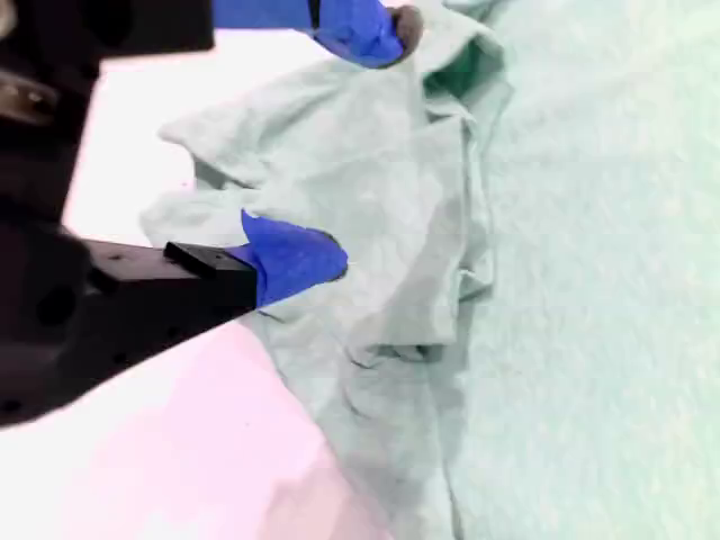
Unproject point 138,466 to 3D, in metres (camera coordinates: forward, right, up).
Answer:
(0.240, -0.119, -0.110)

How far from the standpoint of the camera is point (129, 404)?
26.4 centimetres

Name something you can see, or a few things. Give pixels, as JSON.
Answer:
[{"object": "wrinkled shirt cloth", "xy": [395, 213]}]

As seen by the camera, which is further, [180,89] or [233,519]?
[180,89]

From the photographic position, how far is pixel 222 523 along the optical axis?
197mm

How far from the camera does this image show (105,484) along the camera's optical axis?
0.817 ft

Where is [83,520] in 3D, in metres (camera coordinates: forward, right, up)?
(0.249, -0.150, -0.143)

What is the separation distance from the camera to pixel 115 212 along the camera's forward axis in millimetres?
370

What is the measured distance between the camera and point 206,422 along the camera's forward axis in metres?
0.22

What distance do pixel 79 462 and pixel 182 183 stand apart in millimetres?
188

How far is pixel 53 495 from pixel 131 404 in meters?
0.07

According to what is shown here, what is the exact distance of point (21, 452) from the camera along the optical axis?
1.019ft

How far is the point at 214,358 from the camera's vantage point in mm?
238

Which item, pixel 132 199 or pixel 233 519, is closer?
pixel 233 519

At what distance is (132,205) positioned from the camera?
0.36 metres

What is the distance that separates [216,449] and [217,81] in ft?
0.89

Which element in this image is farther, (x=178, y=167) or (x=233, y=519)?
(x=178, y=167)

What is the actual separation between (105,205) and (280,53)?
19.5cm
